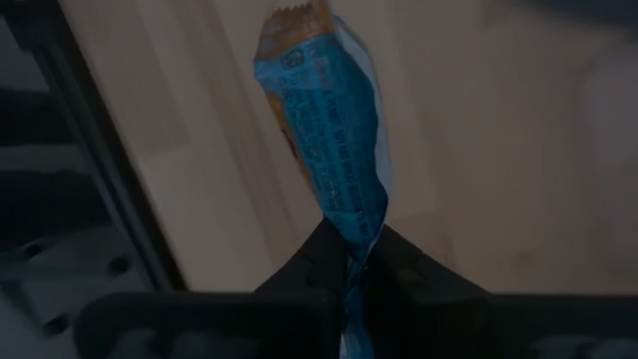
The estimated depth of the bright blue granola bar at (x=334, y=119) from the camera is 7.1 centimetres.
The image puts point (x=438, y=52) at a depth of 18.8 centimetres.
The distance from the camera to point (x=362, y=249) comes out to 8.3 centimetres.
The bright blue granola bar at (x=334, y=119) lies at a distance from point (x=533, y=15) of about 17.8 centimetres.
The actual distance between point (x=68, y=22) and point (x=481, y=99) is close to 26.2 centimetres.
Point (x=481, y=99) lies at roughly 19.1 centimetres from the camera.
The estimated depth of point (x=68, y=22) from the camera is 20.4 centimetres.
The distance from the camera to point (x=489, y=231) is 20.4 centimetres.
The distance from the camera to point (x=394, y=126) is 19.8 centimetres.
